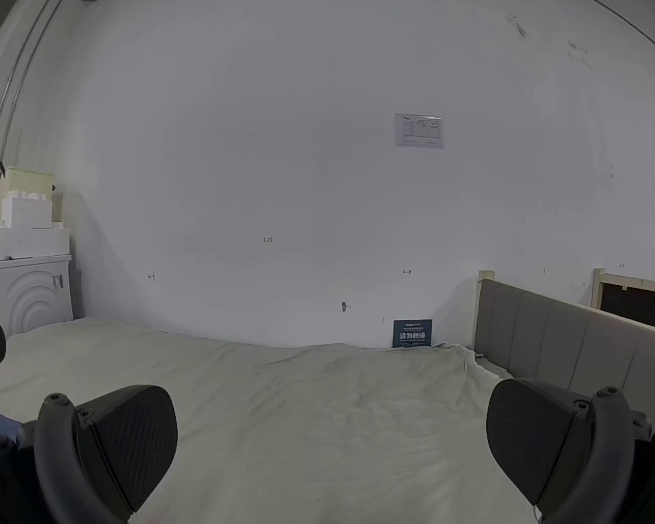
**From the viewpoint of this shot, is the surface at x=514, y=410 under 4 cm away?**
No.

